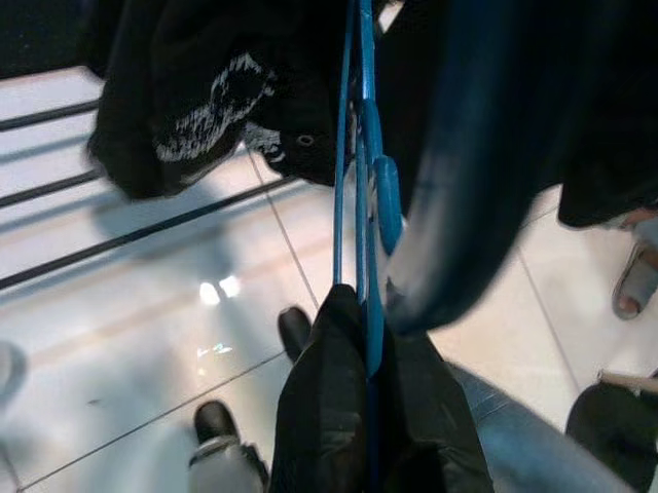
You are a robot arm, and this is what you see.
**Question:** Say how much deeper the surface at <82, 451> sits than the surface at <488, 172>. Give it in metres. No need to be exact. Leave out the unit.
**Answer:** 0.60

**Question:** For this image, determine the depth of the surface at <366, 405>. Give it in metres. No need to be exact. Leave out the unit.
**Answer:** 0.07

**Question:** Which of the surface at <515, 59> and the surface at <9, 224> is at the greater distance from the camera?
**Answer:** surface at <9, 224>

